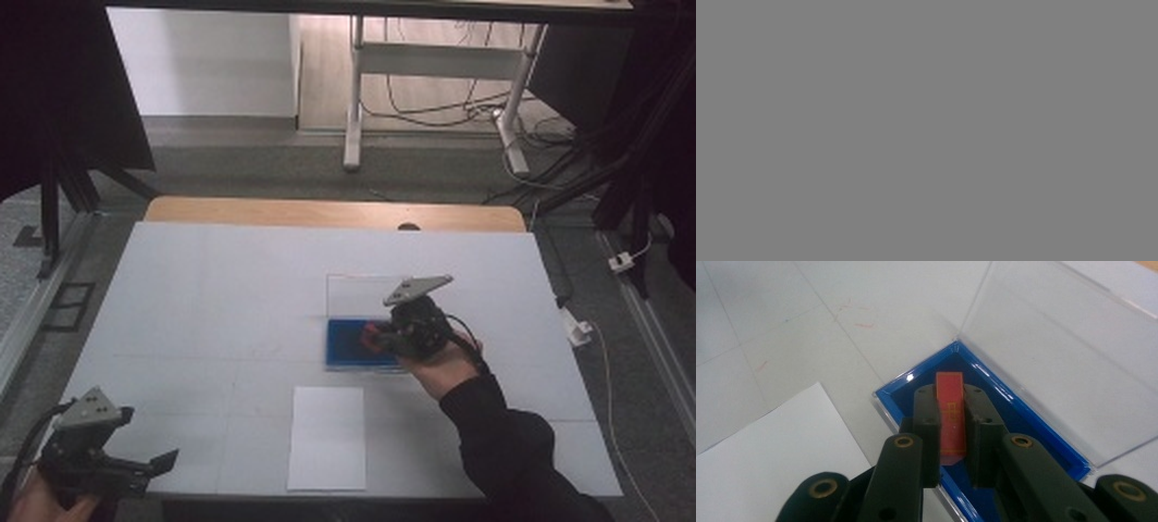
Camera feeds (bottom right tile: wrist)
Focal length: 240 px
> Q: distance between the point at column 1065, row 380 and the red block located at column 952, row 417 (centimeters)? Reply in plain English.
Straight-line distance, the point at column 1065, row 380 to the red block located at column 952, row 417: 15.1 centimeters.
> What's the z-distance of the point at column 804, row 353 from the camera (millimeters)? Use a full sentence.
Relative to the camera, the point at column 804, row 353 sits at a depth of 224 millimeters.
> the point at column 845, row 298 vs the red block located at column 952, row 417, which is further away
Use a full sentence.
Out of the point at column 845, row 298 and the red block located at column 952, row 417, the one further from the camera is the point at column 845, row 298.
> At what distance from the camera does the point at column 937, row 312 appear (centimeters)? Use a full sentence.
The point at column 937, row 312 is at a depth of 23.9 centimeters.
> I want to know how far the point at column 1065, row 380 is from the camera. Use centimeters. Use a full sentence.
Along the camera's viewing axis, the point at column 1065, row 380 is 19.6 centimeters out.
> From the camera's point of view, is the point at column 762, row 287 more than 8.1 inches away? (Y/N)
Y
